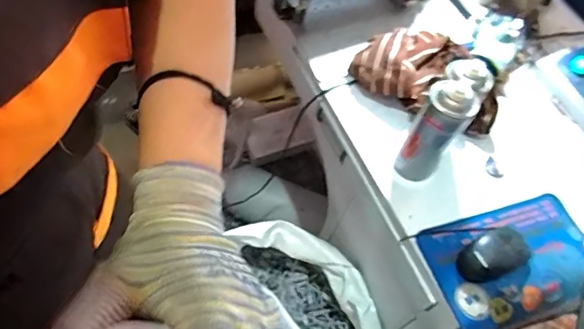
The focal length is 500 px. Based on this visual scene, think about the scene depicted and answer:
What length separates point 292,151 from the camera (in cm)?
170.3

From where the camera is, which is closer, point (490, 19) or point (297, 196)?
point (490, 19)

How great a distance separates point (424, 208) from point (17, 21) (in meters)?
0.748

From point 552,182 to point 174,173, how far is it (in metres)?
0.878

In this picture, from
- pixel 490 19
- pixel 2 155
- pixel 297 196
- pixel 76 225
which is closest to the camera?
pixel 2 155

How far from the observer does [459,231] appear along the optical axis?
83.6 centimetres

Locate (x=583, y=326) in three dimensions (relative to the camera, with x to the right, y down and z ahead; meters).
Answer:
(0.290, 0.161, 0.549)

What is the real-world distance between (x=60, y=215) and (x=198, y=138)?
6.54 inches

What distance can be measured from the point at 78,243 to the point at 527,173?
0.853 m

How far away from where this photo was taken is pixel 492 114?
0.913 m

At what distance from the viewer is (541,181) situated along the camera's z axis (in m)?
0.995

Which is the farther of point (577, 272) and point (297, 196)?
point (297, 196)

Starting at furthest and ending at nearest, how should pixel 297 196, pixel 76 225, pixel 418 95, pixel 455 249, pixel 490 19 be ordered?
pixel 297 196 > pixel 490 19 > pixel 418 95 > pixel 455 249 > pixel 76 225

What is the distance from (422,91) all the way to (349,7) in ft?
0.928

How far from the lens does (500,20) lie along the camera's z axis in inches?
41.86

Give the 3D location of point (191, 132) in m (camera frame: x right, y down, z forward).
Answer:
(-0.066, -0.021, 0.320)

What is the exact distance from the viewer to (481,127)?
3.025 ft

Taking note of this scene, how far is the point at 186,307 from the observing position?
232 millimetres

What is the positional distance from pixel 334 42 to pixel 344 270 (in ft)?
1.512

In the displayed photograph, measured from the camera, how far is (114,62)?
30.6cm

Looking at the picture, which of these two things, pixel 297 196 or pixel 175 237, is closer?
pixel 175 237

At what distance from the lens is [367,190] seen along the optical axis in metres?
0.894

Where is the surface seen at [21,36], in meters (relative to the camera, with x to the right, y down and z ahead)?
(-0.124, -0.059, 0.216)
